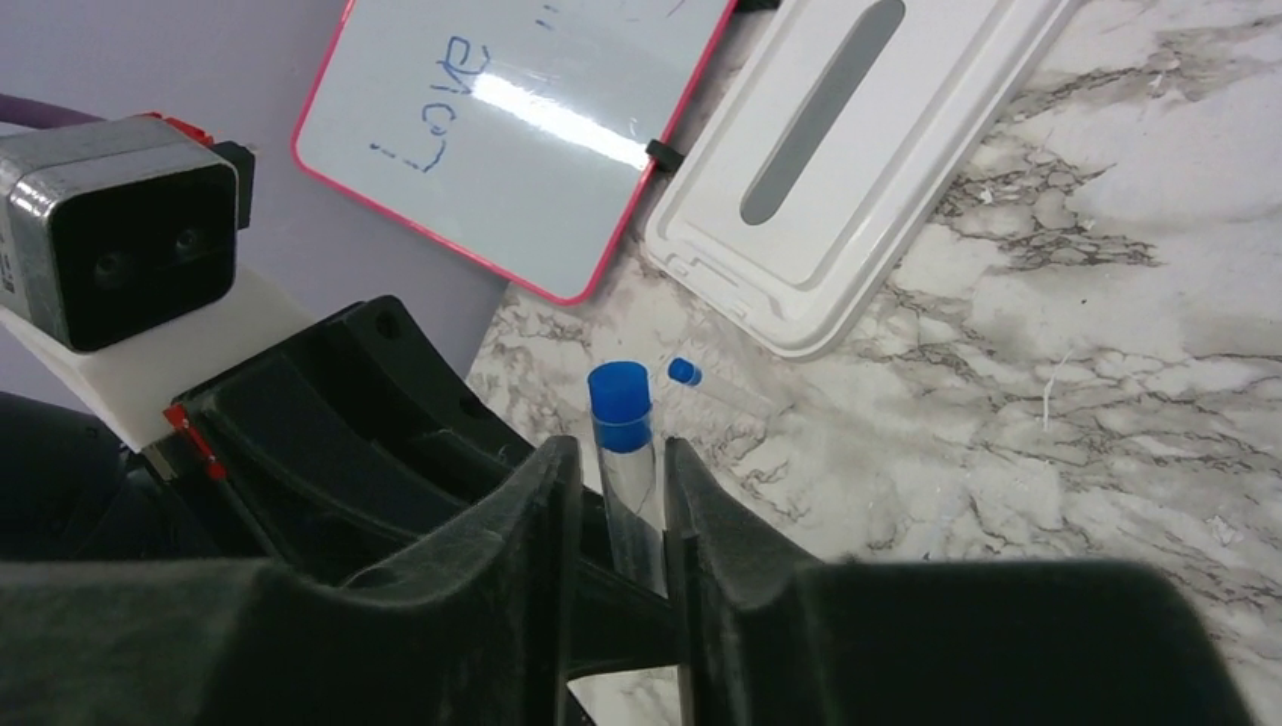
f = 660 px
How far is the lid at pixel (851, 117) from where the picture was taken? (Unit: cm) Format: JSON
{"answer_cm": 41.9}
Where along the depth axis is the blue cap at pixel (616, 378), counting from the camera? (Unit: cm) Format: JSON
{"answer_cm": 13.7}
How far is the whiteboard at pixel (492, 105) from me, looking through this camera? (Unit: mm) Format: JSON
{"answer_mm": 551}
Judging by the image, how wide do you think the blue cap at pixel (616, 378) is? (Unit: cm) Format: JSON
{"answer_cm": 1.2}
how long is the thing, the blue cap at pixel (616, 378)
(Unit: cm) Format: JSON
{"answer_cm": 1.9}
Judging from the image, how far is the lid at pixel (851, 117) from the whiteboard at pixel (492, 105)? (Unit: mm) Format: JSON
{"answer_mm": 299}
